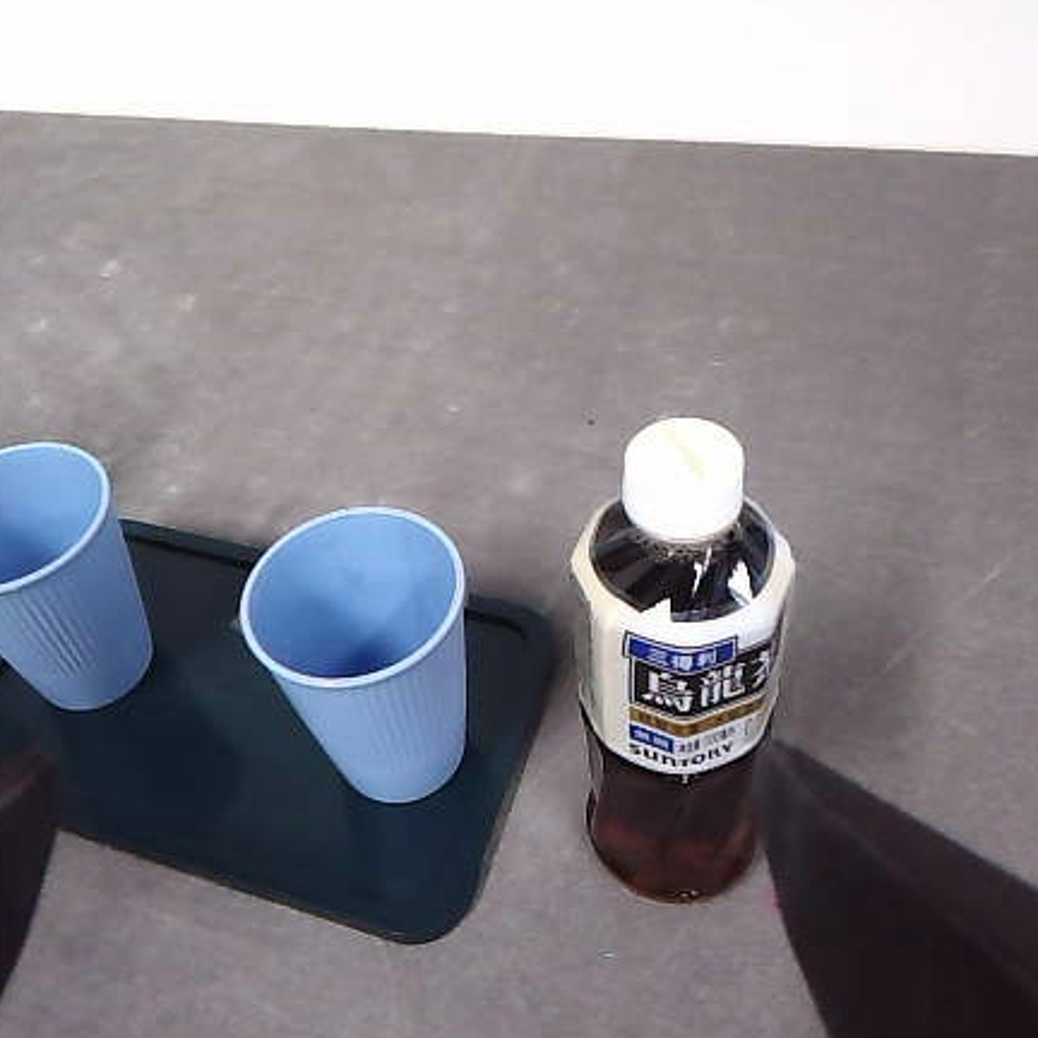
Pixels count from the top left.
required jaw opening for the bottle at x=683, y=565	5.7 centimetres
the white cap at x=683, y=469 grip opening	2.9 centimetres
